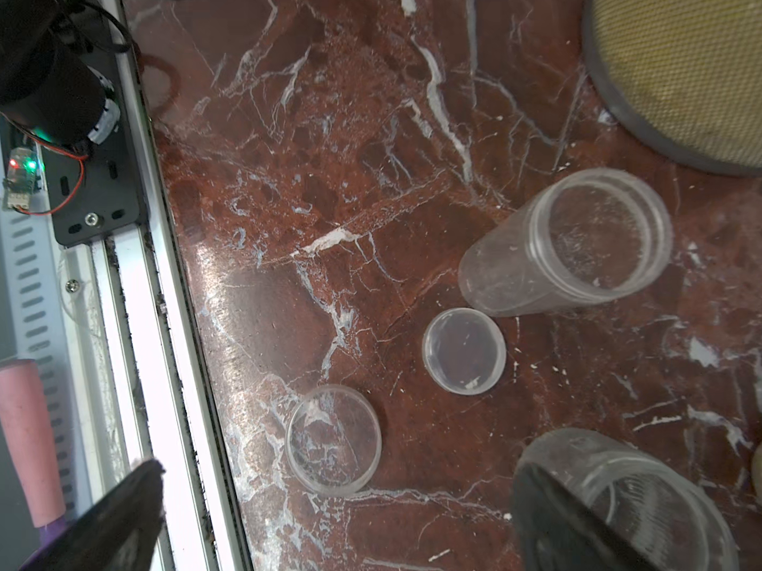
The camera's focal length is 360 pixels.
Do you know how far the fingertips are from the empty squat jar near (655, 510)?
approx. 232 millimeters
What about the empty slim jar near (572, 243), within 200 millimeters of the jaw tips?
yes
